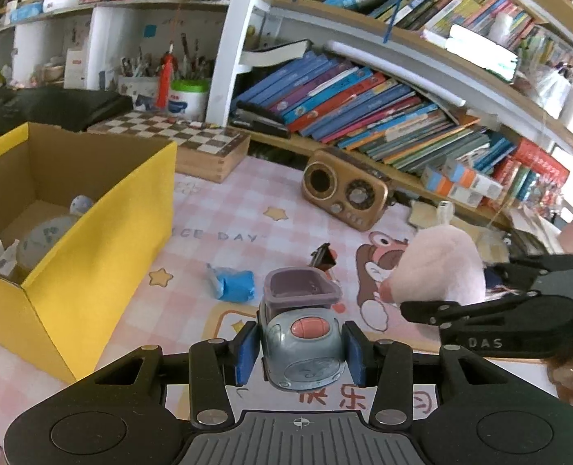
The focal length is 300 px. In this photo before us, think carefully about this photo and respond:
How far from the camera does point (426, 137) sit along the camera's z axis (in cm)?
59.9

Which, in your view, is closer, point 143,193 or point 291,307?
point 291,307

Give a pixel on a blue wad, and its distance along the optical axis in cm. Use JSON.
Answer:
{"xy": [233, 285], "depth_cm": 28.3}

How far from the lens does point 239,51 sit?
0.49 m

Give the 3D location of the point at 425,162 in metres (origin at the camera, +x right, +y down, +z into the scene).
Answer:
(0.309, -0.162, 0.624)

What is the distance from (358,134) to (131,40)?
0.72m

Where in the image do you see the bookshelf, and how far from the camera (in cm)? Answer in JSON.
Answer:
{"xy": [384, 107], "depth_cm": 58.2}

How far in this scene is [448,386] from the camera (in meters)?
0.07

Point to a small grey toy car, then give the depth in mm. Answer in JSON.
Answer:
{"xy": [300, 340], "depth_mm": 120}

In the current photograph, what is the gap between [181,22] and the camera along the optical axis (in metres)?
0.70

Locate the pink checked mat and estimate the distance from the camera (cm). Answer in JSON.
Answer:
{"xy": [237, 201], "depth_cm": 44.3}

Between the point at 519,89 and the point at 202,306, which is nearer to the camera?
the point at 202,306

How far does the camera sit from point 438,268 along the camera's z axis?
0.665ft

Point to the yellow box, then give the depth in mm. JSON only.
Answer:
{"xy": [110, 234], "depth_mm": 197}

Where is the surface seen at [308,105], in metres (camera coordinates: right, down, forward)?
(0.043, -0.269, 0.607)

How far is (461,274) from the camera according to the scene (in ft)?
0.65

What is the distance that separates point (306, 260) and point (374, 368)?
0.28m

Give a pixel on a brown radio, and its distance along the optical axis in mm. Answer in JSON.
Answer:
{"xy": [345, 195], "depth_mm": 449}

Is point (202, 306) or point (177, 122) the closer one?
point (202, 306)

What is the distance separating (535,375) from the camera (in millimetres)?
283

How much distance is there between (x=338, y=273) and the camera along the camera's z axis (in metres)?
0.37

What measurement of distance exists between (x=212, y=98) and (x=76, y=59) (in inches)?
19.83
